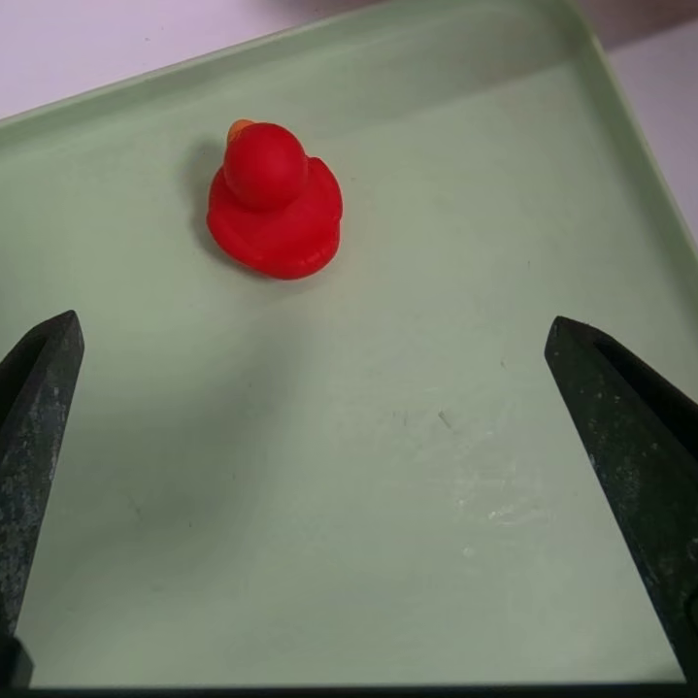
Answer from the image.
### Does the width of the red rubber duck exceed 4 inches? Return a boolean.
false

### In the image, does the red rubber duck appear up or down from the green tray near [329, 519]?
up

